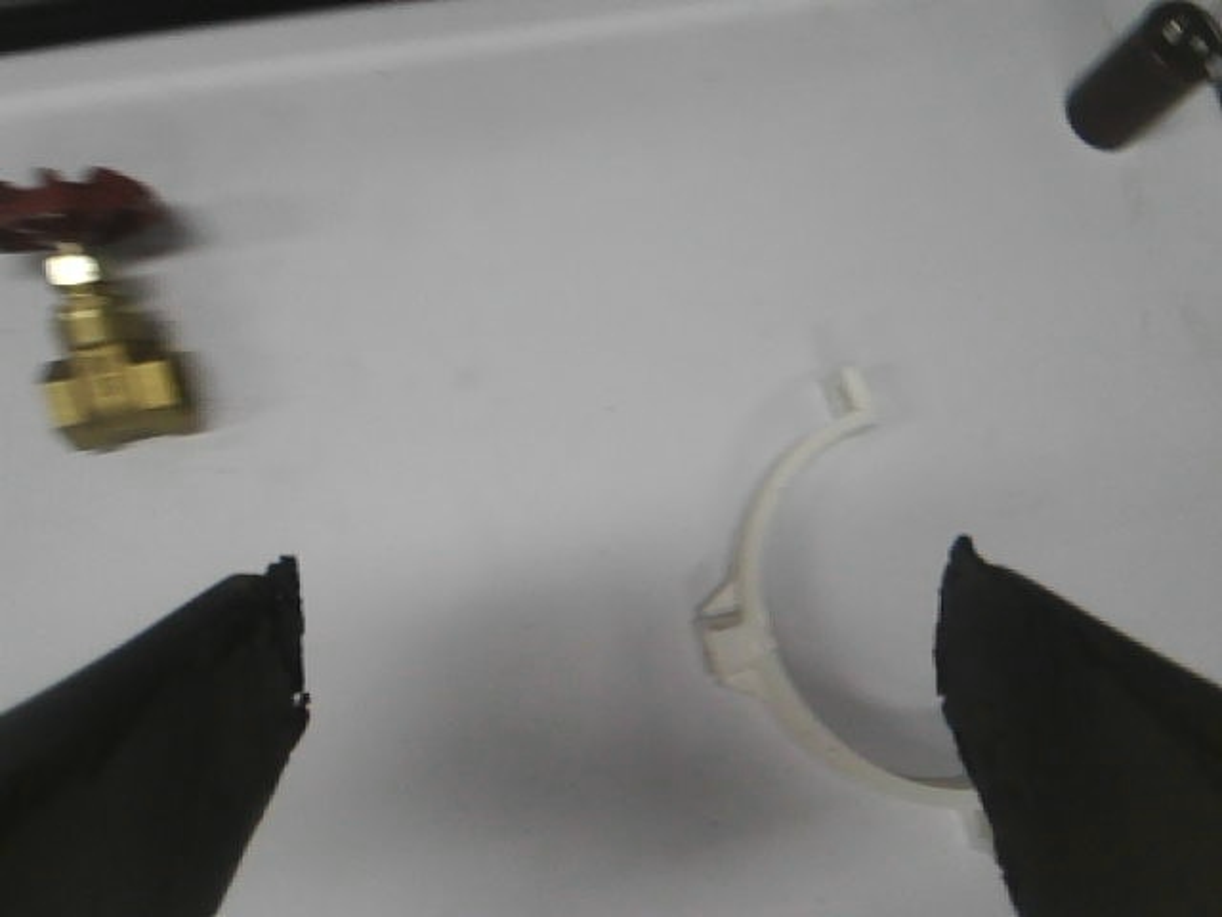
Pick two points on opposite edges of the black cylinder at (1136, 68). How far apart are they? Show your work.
Real size ≈ 2.9 cm
Edge pixels: (1115, 46), (1173, 106)
Apparent size = √((1173 − 1115)² + (106 − 46)²) = 83 px
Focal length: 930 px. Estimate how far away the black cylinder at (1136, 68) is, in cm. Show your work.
Distance = focal length × real size / apparent size = 930 × 2.9 / 83 = 32.5 cm
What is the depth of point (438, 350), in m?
0.30
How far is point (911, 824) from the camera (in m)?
0.29
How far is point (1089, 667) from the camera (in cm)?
7.9
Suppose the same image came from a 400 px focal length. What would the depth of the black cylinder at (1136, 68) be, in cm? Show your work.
Distance = focal length × real size / apparent size = 400 × 2.9 / 83 = 14.0 cm
